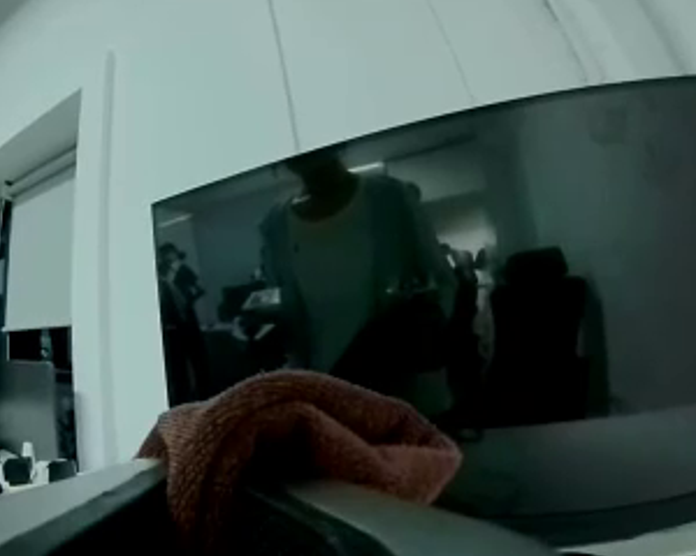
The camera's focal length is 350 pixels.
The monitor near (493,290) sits 0.30 m from the camera.
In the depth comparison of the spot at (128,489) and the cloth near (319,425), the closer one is the spot at (128,489).
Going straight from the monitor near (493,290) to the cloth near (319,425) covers 0.24 m.
